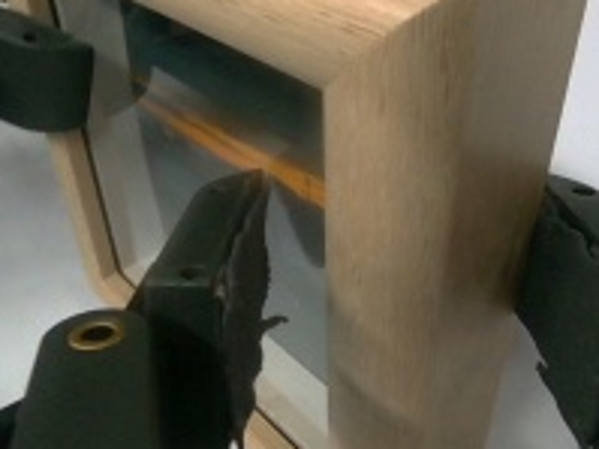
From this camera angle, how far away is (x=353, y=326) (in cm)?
7.7

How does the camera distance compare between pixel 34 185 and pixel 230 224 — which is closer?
pixel 230 224

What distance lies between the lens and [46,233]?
0.766 feet

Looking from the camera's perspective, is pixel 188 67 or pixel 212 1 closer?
pixel 212 1

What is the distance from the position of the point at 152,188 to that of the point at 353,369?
9.1 centimetres

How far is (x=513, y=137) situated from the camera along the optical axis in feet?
0.23

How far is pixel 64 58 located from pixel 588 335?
4.19 inches

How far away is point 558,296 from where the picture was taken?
0.08 meters

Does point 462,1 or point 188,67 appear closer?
point 462,1

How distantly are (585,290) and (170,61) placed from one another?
3.58 inches

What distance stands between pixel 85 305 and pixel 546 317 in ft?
0.51

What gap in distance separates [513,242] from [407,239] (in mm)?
24

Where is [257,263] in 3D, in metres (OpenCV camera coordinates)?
(-0.005, 0.005, 0.087)

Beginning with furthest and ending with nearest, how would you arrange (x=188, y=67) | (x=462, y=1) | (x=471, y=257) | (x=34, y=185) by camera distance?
(x=34, y=185) → (x=188, y=67) → (x=471, y=257) → (x=462, y=1)

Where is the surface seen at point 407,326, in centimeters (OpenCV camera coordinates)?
(1.2, 1.1, 7.3)

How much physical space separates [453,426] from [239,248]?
4.1cm

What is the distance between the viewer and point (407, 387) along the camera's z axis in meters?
0.08

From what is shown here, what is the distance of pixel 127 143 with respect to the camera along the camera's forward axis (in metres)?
0.15

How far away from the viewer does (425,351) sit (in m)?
0.08

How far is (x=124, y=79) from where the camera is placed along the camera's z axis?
0.469ft

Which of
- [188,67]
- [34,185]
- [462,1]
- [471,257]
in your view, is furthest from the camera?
[34,185]

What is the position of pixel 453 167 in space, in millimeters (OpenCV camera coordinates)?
(15, -6, 62)

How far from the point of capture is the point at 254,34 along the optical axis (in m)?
0.07
